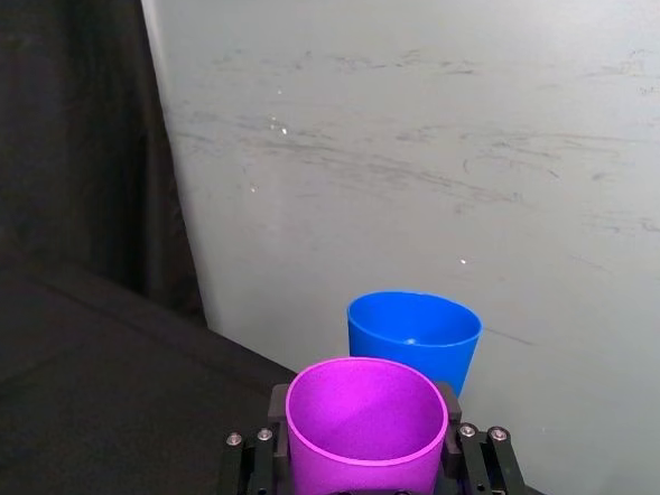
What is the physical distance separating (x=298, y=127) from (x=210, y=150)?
0.24 metres

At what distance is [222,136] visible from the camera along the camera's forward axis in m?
0.81

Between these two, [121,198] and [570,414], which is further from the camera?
[121,198]

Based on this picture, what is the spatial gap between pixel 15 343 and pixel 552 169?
629mm

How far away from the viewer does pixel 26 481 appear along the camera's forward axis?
32.6cm

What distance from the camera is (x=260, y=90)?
716 millimetres

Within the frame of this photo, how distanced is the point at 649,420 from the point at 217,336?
0.51 m

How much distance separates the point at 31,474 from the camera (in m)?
0.33

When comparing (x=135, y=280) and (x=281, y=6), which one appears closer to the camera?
(x=281, y=6)

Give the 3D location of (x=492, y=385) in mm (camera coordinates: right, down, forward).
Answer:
(233, 199, 626)

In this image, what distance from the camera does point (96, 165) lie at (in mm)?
772

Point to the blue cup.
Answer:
(411,337)

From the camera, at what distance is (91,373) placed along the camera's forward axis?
440 mm

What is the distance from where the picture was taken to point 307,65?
644 mm

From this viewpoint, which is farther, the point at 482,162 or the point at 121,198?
the point at 121,198

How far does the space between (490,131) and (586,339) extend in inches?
10.77

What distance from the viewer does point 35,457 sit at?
34.6 centimetres

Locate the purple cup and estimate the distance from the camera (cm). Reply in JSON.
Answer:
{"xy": [364, 440], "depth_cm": 16.7}

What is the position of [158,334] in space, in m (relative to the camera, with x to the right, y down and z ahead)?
(-0.197, 0.100, 0.503)
